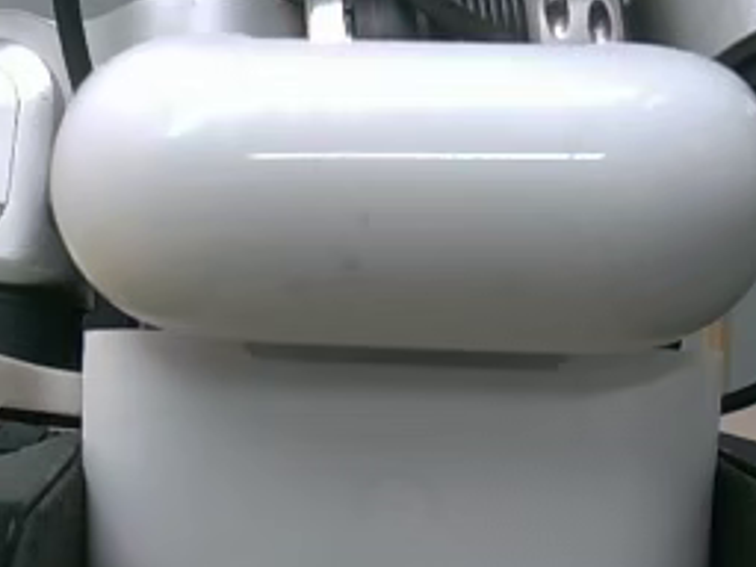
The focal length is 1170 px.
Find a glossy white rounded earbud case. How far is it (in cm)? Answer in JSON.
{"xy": [397, 364], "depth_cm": 8.7}
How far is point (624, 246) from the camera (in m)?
0.07
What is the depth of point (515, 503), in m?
0.09
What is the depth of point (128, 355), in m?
0.09
